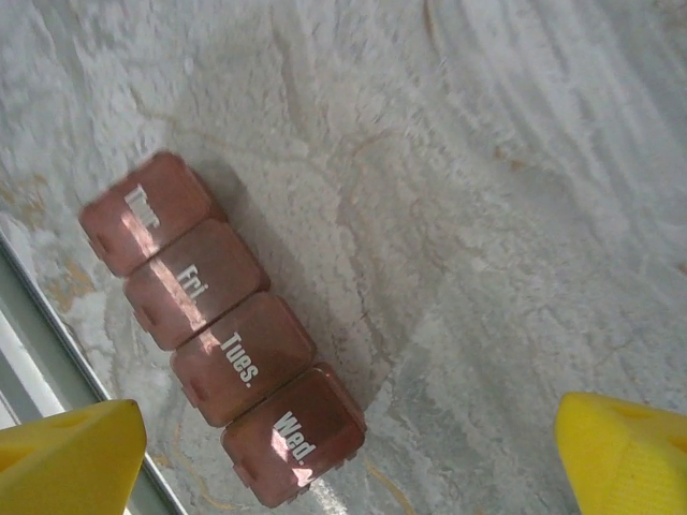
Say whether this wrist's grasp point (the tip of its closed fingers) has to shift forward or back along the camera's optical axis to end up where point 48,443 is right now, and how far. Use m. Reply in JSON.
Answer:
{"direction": "back", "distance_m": 0.023}

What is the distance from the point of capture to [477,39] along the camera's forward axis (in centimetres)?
15.5

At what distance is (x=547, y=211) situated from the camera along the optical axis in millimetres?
149

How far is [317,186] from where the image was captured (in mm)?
155

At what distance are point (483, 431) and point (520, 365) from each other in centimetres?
2.6

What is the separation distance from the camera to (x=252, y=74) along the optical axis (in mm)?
160

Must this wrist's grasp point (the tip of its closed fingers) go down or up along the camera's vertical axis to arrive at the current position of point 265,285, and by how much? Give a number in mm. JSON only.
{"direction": "up", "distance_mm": 26}

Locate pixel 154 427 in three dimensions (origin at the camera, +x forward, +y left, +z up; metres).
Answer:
(0.152, 0.070, -0.062)

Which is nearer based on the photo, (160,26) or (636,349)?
(636,349)

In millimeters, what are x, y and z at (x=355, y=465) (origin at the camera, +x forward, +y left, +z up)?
(146, -4, -73)

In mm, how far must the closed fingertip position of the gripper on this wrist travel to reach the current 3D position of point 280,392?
41

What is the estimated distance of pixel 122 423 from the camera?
0.086 meters

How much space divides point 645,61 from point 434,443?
0.157 metres

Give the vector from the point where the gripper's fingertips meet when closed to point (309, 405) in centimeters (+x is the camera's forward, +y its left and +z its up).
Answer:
(3.3, 1.2, -0.9)

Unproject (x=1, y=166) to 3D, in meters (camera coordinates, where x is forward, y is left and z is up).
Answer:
(0.163, 0.135, 0.036)

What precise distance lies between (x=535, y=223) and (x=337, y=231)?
0.232 feet

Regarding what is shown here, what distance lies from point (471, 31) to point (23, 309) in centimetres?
19.8

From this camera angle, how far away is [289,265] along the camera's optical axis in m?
0.153

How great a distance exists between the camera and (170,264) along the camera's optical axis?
0.438 feet

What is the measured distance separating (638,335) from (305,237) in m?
0.121

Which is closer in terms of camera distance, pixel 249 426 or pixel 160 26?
pixel 249 426

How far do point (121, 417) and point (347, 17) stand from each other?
0.501 ft

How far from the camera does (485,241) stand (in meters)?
0.149

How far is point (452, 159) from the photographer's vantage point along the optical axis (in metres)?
0.153

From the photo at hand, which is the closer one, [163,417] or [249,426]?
[249,426]
